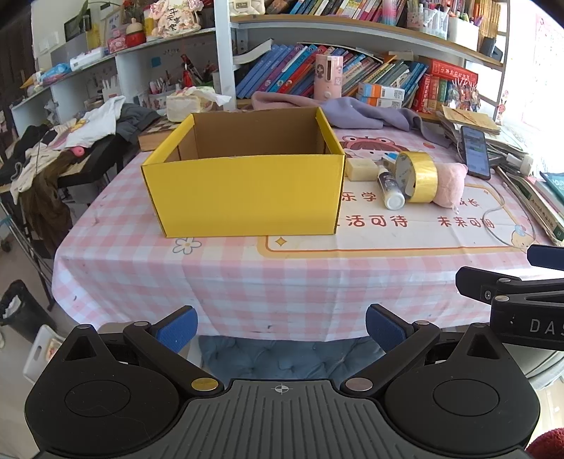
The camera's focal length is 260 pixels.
What is the distance between the camera and the point at (x=463, y=302) in m? 0.362 m
Depth to the point at (x=88, y=313), please. [m] 0.432 m
How far from the camera would you say the point at (x=409, y=123) is in m? 0.675 m
How far from the camera would you say the point at (x=149, y=129) is in m? 0.598 m
Work out which of the point at (x=448, y=245) and the point at (x=353, y=60) is closer to the camera. the point at (x=448, y=245)
